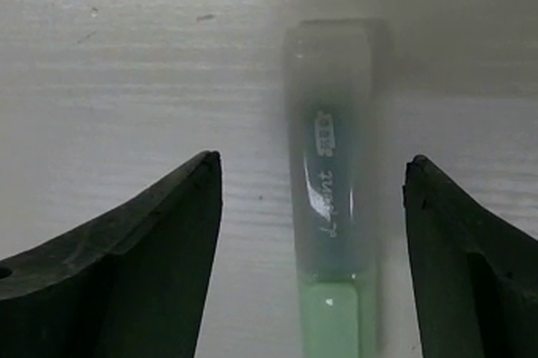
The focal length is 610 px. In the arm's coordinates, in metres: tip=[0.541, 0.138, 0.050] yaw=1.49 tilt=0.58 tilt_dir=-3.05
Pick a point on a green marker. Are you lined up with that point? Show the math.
Green marker: at (329, 55)
Going straight down, the gripper lands at: (320, 143)
Error right in the image ≈ 0.002 m
Error up in the image ≈ 0.023 m
Image right, in the arm's axes = (cos(yaw), sin(yaw)) = (cos(1.49), sin(1.49)) = (0.081, 0.997)
Image up, in the arm's axes = (-sin(yaw), cos(yaw)) = (-0.997, 0.081)
Move = error right · image right + error up · image up = 0.002 · (0.081, 0.997) + 0.023 · (-0.997, 0.081) = (-0.023, 0.004) m
New position = tip + move = (0.541, 0.138) + (-0.023, 0.004) = (0.518, 0.142) m
Length of the move = √((-0.023)² + 0.004²) = 0.023 m
Lined up (within 0.02 m)? 0.023 ≥ 0.02, so no
